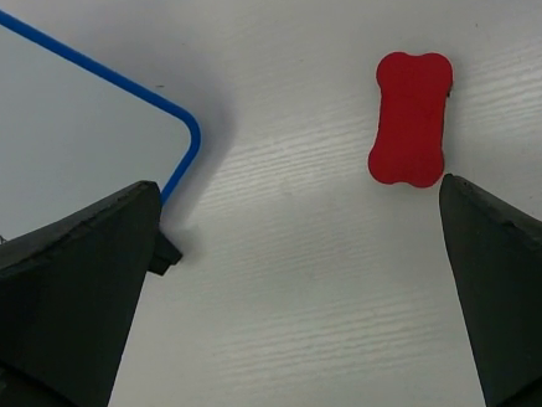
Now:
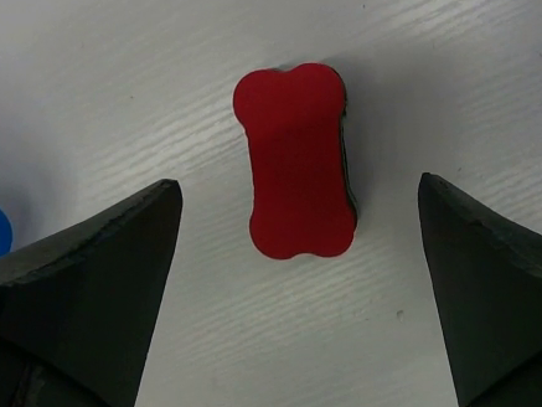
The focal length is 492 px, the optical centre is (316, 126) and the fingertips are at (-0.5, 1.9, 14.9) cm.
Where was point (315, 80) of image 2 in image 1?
[434, 65]
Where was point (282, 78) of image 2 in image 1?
[412, 60]
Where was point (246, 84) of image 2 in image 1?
[387, 60]
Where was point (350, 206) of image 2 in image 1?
[441, 156]
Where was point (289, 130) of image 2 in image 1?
[410, 95]
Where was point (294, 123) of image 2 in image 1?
[415, 90]
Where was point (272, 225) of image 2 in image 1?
[384, 158]
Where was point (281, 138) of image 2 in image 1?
[403, 100]
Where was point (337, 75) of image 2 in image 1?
[450, 65]
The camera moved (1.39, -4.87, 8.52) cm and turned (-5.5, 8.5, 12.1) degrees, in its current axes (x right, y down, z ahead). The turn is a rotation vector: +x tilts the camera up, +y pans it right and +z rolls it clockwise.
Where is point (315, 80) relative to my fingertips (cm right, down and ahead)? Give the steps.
Match in image 1: (434, 65)
Lens distortion: small
Corrected for the turn = (434, 65) rotated by (5.5, -8.5, -12.1) degrees = (341, 3)
Shift in y = 3 - 80 = -77 px
Pixels from centre = 3 - 126 = -123 px
Depth = (focal length × move down - pixels from centre × move ahead) / shift = (492 × (-4.87) - (-123) × 8.52) / (-77) = (-2396.04 - (-1047.96)) / (-77) = -1348.08 / (-77) = 17.5 cm
Right of the camera = (x - centre x) × depth / focal length = (315 - 316) × 17.5 / 492 = 0.0 cm
Down from the camera = (y - centre y) × depth / focal length = (80 - 126) × 17.5 / 492 = -1.6 cm
Offset = (right, down, depth) - fingertips = (0.0, -1.6, 17.5) - (-0.5, 1.9, 14.9) = (0.5, -3.5, 2.6) cm
Would the fingertips close on that exact spot? no
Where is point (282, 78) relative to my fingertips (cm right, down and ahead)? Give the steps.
Match in image 1: (412, 60)
Lens distortion: small
Corrected for the turn = (412, 60) rotated by (5.5, -8.5, -12.1) degrees = (319, 2)
Shift in y = 2 - 78 = -76 px
Pixels from centre = 2 - 126 = -124 px
Depth = (focal length × move down - pixels from centre × move ahead) / shift = (492 × (-4.87) - (-124) × 8.52) / (-76) = (-2396.04 - (-1056.48)) / (-76) = -1339.56 / (-76) = 17.6 cm
Right of the camera = (x - centre x) × depth / focal length = (282 - 316) × 17.6 / 492 = -1.2 cm
Down from the camera = (y - centre y) × depth / focal length = (78 - 126) × 17.6 / 492 = -1.7 cm
Offset = (right, down, depth) - fingertips = (-1.2, -1.7, 17.6) - (-0.5, 1.9, 14.9) = (-0.7, -3.6, 2.7) cm
Would the fingertips close on that exact spot? no
